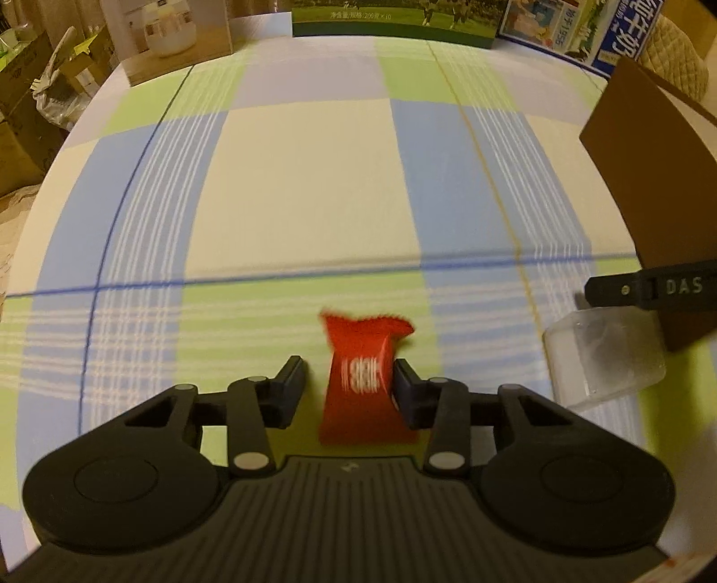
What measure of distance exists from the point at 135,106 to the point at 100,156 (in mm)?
78

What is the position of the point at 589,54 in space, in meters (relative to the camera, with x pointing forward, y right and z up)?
(0.347, 0.399, 0.384)

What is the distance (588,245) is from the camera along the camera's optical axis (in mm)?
212

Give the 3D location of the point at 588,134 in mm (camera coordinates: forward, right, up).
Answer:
(257, 247, 157)

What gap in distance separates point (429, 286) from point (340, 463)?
14.3 cm

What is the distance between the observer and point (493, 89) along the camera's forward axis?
0.971 feet

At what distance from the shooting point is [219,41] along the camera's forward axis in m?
0.29

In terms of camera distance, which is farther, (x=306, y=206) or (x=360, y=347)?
(x=306, y=206)

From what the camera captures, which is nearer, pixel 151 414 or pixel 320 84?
pixel 151 414

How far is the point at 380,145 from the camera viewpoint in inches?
9.48

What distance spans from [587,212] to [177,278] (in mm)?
315

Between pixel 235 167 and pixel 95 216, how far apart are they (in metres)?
0.12

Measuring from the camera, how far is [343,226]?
20.7 centimetres

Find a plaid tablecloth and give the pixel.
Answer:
(313,189)

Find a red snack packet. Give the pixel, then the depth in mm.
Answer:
(363,381), 138 mm

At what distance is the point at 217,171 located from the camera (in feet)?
0.74

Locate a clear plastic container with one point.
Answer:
(603,359)

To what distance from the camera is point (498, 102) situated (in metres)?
0.28

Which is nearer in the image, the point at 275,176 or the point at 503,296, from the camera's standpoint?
the point at 503,296

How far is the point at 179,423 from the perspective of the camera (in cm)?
7.2
